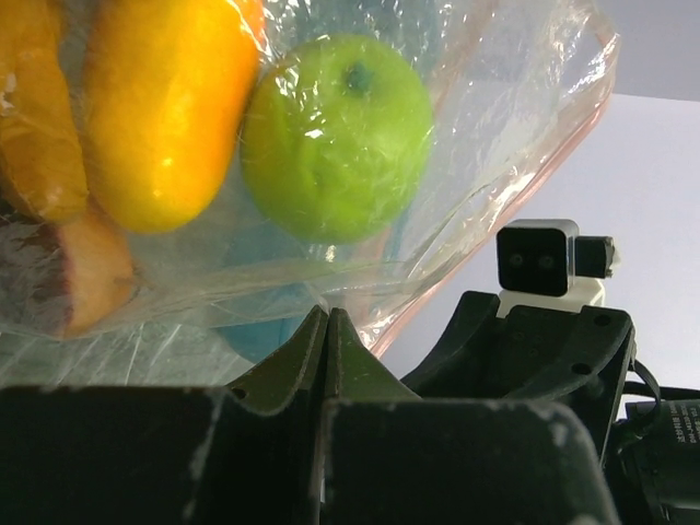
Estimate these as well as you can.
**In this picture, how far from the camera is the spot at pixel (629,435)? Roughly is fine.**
~23 centimetres

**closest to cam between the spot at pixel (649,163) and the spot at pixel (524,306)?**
the spot at pixel (524,306)

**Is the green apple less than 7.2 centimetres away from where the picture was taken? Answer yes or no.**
no

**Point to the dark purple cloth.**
I don't see any dark purple cloth in this image.

